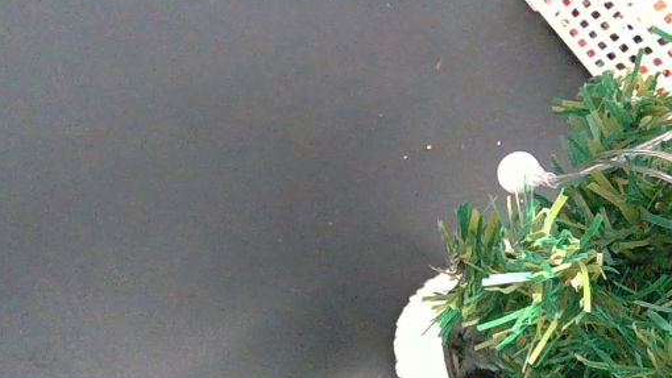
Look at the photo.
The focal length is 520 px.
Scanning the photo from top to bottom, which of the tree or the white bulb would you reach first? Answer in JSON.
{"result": "the white bulb"}
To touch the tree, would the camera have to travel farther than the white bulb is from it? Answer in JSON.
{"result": "no"}
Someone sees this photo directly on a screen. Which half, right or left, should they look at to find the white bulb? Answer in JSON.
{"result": "right"}
